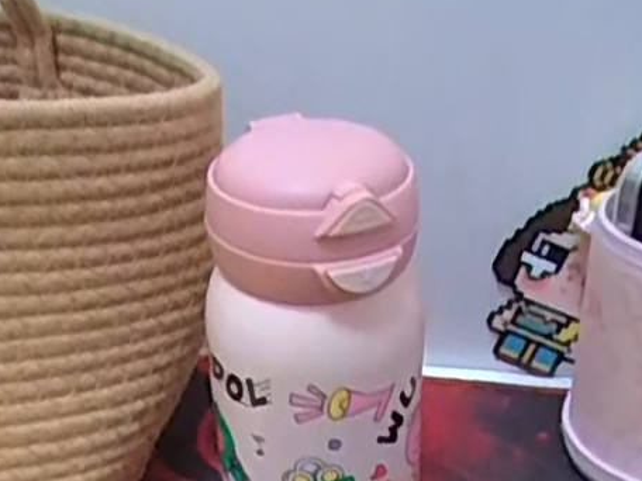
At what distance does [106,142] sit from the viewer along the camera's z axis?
34.7 cm

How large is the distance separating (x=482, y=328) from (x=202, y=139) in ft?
0.71

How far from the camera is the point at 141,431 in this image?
39.9 cm

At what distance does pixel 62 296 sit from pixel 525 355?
0.27 metres

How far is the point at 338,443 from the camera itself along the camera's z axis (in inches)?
14.01

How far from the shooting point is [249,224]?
32.7cm

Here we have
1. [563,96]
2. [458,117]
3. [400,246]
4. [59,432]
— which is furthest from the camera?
[458,117]

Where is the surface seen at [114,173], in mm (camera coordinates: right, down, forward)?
(-75, -24, 355)

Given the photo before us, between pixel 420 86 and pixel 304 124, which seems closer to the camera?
pixel 304 124

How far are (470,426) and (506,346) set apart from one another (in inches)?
2.36

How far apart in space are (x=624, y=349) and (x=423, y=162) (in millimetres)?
200

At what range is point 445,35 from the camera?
1.326 ft

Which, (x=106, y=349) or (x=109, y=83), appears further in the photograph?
(x=109, y=83)

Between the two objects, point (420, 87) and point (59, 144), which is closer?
point (59, 144)

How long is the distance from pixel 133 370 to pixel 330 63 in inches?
8.73

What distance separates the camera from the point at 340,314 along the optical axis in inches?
13.23

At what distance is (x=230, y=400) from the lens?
14.31 inches

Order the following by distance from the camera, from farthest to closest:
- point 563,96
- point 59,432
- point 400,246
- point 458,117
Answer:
point 458,117, point 563,96, point 59,432, point 400,246

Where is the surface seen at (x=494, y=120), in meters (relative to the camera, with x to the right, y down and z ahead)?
(0.087, -0.060, 0.488)

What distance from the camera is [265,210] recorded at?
0.33 meters

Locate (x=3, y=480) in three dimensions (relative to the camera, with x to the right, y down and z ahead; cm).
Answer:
(-12.2, 9.3, 37.2)

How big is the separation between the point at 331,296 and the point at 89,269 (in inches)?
3.78

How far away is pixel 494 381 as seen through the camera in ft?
1.78
